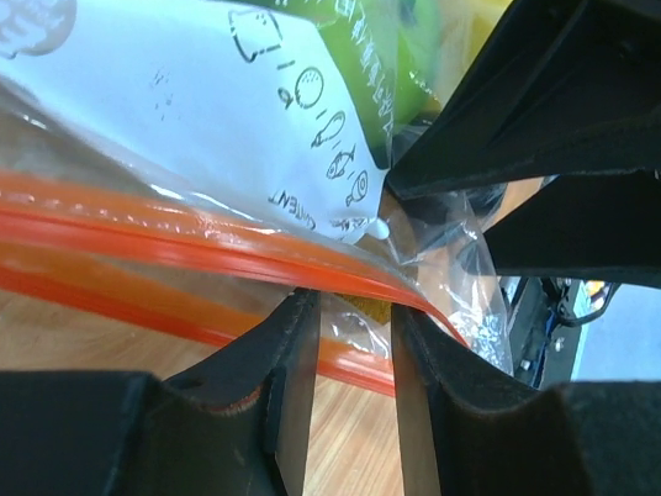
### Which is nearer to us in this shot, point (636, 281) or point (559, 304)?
Point (636, 281)

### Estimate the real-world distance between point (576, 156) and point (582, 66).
Approximately 1.3 inches

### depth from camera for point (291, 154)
Approximately 4.7 inches

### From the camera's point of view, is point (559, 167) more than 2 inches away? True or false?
True

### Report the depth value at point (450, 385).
Approximately 3.0 inches

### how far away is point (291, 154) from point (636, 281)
Approximately 5.2 inches

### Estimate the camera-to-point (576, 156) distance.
Approximately 4.6 inches

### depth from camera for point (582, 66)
Approximately 5.1 inches

